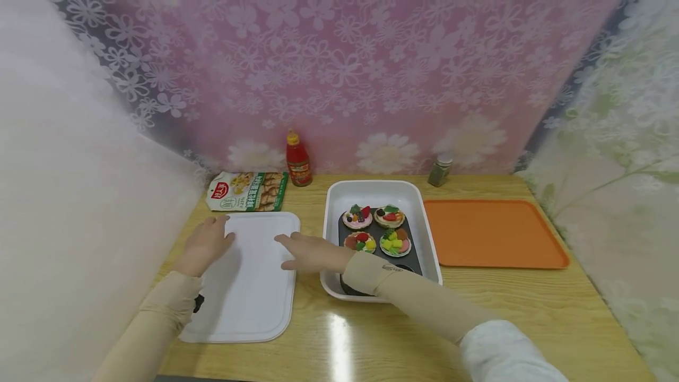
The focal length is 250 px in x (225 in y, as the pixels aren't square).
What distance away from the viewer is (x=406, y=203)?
728mm

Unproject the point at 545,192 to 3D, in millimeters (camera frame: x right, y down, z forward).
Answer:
(581, 4, 695)

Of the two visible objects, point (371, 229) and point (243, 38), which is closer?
point (243, 38)

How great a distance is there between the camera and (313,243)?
49.5cm

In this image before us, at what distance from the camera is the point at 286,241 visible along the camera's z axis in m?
0.52

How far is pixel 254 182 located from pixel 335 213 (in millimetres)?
310

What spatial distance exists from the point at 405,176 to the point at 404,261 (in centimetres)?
35.4

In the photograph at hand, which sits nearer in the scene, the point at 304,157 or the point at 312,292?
the point at 312,292

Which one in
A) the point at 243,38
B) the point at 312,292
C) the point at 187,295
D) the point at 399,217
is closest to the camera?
the point at 187,295

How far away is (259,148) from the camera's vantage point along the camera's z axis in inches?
29.77

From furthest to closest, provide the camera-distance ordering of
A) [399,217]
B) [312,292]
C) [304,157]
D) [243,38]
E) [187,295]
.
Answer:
[304,157] > [399,217] > [312,292] > [243,38] > [187,295]

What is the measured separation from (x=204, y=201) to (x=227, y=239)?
29.9 cm

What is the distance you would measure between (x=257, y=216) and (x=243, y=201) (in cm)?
9.0

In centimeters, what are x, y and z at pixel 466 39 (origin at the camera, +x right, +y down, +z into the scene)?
(25.9, -32.6, 49.4)

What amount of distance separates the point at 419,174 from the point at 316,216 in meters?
0.37

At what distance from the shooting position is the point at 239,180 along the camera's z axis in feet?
2.78

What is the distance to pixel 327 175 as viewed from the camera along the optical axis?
83.9 cm

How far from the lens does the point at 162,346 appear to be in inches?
15.59

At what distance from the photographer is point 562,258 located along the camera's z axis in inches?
23.34

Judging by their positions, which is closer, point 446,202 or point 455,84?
point 455,84

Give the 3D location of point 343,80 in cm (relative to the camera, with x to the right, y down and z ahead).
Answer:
(2.5, -27.3, 56.5)

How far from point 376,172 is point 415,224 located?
0.24 m

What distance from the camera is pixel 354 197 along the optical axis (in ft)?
2.50
